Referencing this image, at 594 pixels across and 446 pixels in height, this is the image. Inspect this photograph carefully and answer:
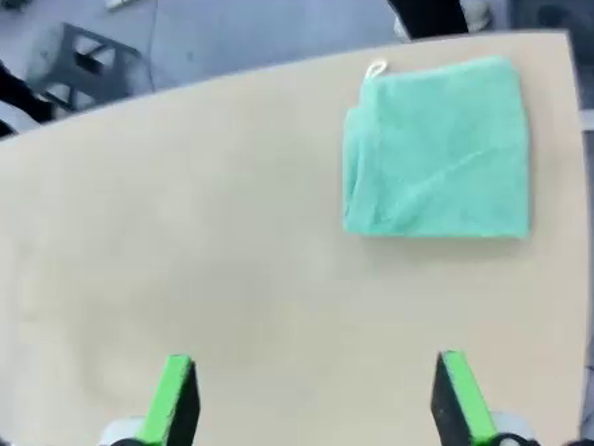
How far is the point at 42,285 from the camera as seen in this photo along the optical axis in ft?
2.42

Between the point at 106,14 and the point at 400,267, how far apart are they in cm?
247.9

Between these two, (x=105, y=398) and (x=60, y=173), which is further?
(x=60, y=173)

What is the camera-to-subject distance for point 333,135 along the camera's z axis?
53.6 centimetres

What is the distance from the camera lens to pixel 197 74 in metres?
1.90

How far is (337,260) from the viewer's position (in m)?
0.51

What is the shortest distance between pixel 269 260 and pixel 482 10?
124.4 cm

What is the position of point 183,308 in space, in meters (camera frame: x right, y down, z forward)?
(-0.141, 0.106, 0.587)

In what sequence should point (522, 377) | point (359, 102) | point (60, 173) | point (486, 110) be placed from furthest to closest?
point (60, 173) → point (359, 102) → point (486, 110) → point (522, 377)

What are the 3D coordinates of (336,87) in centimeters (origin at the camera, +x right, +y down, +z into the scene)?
(4.5, -15.6, 54.6)

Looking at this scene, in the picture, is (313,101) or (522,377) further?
(313,101)

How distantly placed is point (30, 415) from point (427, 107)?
0.78 meters

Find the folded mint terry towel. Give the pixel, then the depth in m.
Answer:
(438, 150), 0.453 m

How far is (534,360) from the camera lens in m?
0.40

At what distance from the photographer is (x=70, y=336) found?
0.68m

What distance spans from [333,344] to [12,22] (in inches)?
143.60

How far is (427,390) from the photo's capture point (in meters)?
0.44

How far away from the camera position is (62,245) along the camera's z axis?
0.73 meters
